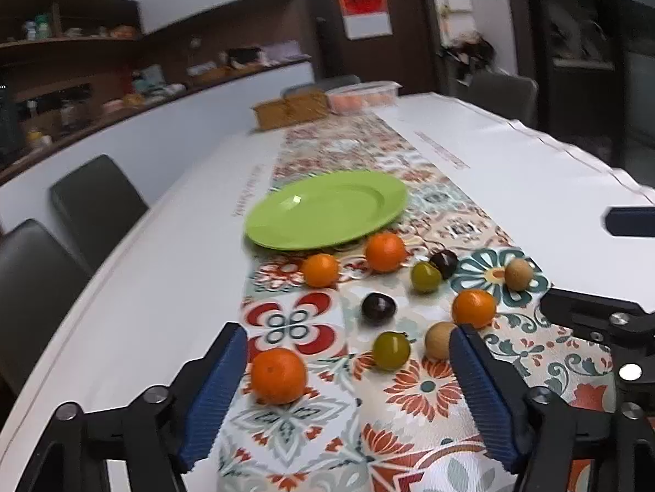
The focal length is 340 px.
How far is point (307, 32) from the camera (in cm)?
200.1
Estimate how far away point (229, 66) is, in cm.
198.0
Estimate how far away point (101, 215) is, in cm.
92.7
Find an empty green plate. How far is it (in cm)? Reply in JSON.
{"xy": [325, 208], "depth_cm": 47.3}
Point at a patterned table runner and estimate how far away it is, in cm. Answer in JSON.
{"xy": [407, 481], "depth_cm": 15.5}
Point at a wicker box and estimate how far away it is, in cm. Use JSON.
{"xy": [289, 110], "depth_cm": 111.0}
